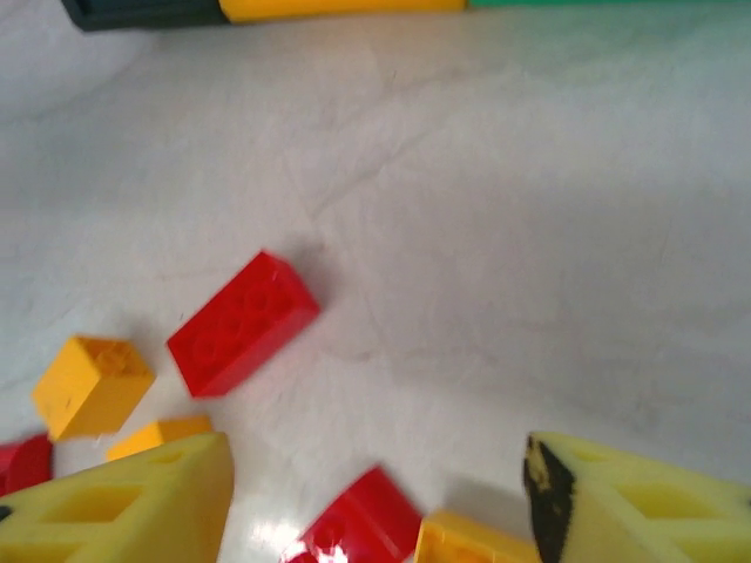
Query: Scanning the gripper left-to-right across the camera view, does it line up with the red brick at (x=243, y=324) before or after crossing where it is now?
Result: before
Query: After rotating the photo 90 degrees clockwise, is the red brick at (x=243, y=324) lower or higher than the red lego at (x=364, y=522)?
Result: higher
